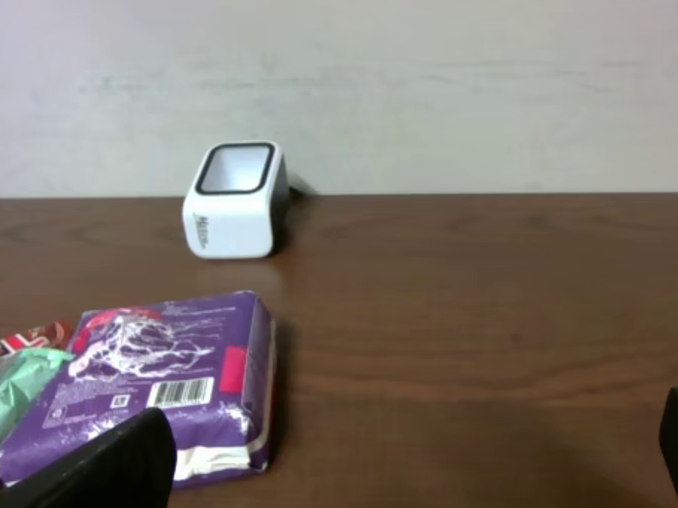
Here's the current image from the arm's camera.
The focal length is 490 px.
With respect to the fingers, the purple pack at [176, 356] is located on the left.
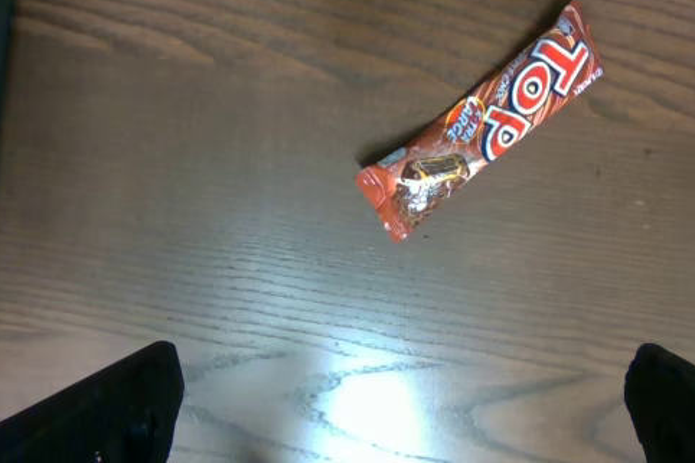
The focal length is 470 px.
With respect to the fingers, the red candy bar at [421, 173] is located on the right.
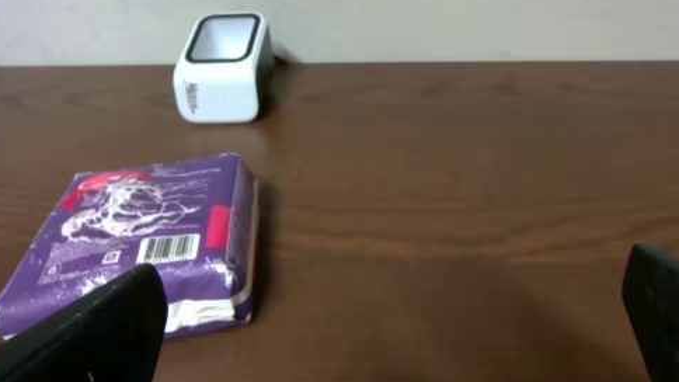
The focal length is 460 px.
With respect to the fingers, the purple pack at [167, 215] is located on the left.
